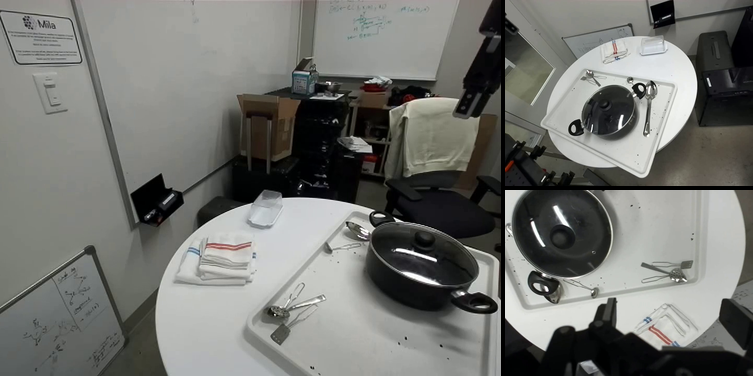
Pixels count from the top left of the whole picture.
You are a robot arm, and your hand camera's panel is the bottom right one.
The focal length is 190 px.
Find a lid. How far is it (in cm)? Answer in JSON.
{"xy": [587, 223], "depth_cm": 55.8}
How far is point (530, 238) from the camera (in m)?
0.542
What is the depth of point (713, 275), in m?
0.640
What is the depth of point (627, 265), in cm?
62.3
